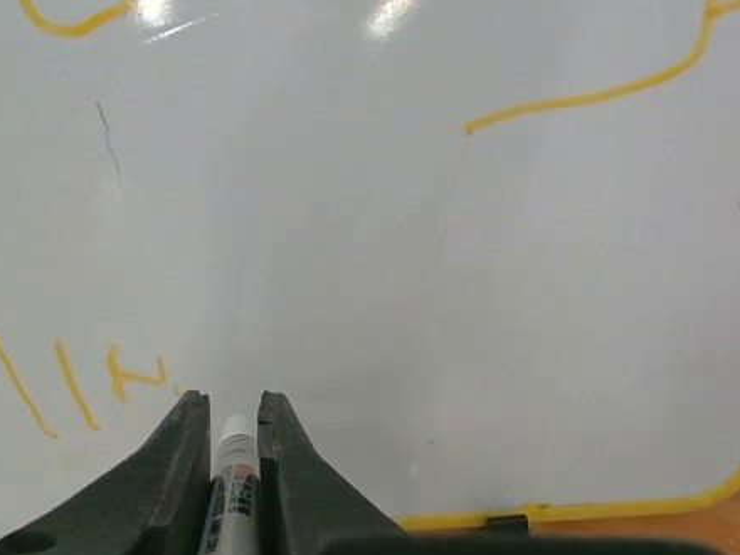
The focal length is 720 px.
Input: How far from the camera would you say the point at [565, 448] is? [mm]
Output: approx. 233 millimetres
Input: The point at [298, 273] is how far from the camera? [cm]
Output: approx. 20 centimetres
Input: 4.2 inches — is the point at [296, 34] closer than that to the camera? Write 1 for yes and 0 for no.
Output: 0
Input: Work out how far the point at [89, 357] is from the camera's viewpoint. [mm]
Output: approx. 208 millimetres
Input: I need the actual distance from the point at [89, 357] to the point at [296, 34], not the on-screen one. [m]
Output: approx. 0.11 metres
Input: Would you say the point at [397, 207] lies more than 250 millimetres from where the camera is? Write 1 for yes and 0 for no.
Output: 0
